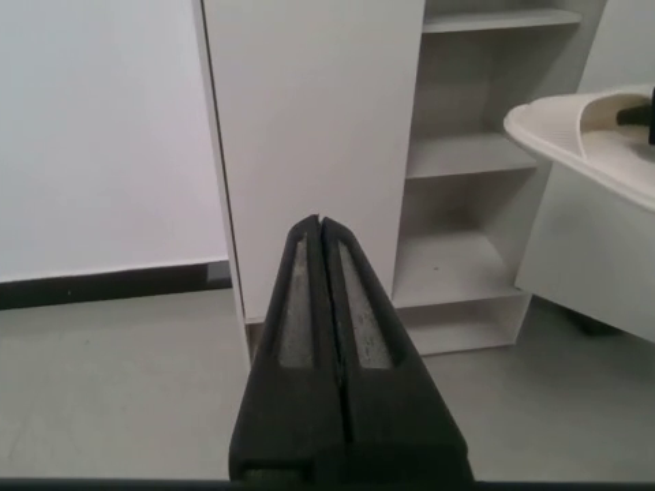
Check which of point [509, 172] and point [566, 332] is farther from the camera. Answer in a sentence.
Point [566, 332] is the farther one.
Give the depth of point [268, 210] relative to the camera. Tell me briefly.
Approximately 0.505m.
What's the range from the camera to the cabinet at [313, 123]? Answer in a sentence.
The camera is 0.462m from the cabinet at [313, 123].
Figure out whether point [224, 195] or point [77, 29] is nearer the camera. Answer in a sentence.
Point [224, 195] is nearer the lens.
Need to know the nearer one: point [0, 242] or point [77, 25]. Answer in a sentence.
Pretty sure it's point [77, 25].
Please estimate how far the cabinet at [313, 123] lies from point [224, 195]. Tell me briefly.
Approximately 0.123m.
